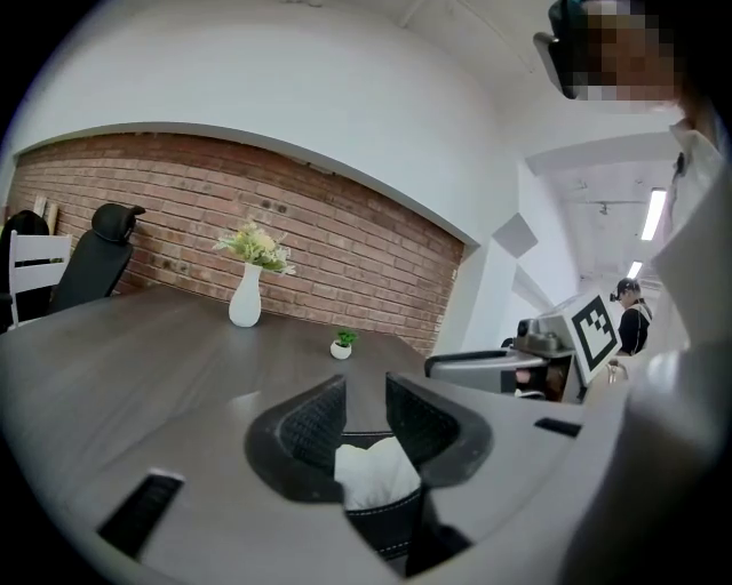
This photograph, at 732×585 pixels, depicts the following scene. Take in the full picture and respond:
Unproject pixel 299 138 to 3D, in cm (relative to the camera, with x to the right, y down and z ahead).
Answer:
(-25.6, -58.3, 50.3)

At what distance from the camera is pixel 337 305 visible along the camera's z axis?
2.627 feet

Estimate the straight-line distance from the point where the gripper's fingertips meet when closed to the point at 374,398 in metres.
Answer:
0.316

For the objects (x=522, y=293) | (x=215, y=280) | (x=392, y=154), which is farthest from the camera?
(x=522, y=293)

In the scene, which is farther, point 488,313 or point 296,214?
point 488,313

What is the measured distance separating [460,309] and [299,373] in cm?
96.2

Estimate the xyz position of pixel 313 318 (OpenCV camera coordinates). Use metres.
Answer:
(-0.241, 0.123, 0.767)

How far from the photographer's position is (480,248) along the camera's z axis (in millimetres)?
926

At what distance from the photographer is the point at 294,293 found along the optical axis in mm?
719

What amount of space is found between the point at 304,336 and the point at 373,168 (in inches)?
28.30

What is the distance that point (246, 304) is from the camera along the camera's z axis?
0.479m

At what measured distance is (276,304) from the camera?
0.696 meters

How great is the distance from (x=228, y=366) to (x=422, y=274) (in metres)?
0.942

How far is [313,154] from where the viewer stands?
55.6cm

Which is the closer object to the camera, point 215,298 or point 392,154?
point 215,298

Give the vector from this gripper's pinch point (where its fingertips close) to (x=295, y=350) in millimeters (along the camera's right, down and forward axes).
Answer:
(-214, 118, 357)

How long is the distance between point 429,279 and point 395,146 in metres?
0.720

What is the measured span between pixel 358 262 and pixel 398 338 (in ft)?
1.481

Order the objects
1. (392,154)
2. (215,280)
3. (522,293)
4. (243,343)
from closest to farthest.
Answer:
(243,343)
(215,280)
(392,154)
(522,293)

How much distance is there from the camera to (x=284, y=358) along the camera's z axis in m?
0.406

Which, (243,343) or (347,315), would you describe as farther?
(347,315)

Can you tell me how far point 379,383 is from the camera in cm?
42.8

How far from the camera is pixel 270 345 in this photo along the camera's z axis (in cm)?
43.9

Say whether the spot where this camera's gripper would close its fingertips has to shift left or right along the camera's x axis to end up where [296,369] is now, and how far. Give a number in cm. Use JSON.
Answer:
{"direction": "left", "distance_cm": 17.6}

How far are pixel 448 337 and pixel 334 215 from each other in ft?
3.138

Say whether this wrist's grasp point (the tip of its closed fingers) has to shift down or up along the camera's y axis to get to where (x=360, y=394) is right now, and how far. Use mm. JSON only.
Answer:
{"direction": "down", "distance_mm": 184}

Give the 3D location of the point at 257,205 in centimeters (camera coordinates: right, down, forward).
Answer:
(-45.2, -36.0, 60.5)
